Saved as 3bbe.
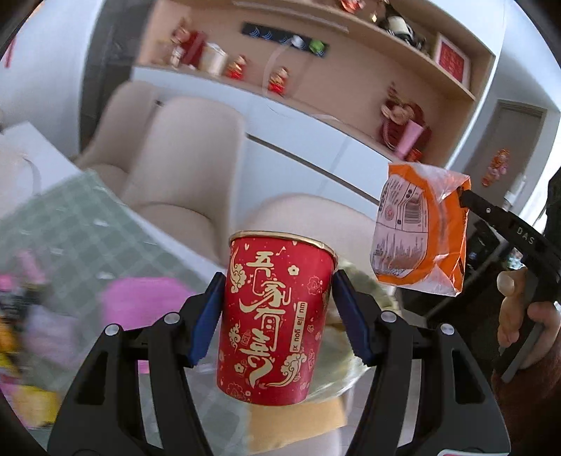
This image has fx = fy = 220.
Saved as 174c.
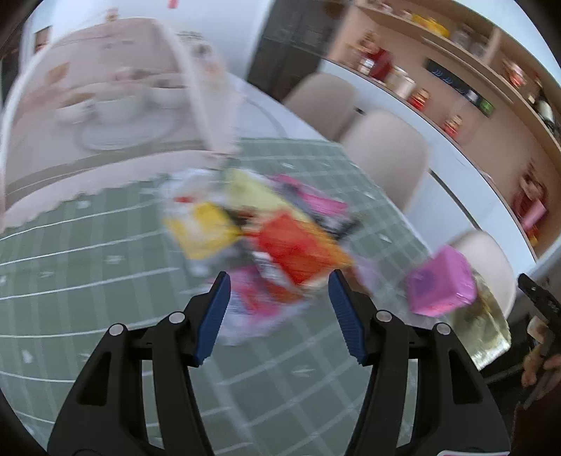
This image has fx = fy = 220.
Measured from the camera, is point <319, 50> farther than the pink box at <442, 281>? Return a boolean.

true

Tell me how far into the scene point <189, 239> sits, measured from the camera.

0.188 m

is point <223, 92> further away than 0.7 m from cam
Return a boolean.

false

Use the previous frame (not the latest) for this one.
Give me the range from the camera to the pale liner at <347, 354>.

0.212 m

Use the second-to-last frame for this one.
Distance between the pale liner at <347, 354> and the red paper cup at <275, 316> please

0.188 m

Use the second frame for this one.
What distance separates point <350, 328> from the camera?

0.074 m

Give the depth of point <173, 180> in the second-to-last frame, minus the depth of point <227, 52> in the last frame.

-0.608 m

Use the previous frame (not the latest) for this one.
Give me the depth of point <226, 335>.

0.093 m

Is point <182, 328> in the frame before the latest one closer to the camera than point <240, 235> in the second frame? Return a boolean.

true

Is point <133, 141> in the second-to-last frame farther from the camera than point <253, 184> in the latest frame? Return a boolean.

true

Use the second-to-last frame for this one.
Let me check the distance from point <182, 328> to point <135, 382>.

0.032 m

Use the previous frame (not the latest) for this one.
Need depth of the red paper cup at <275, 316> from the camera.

0.088 m

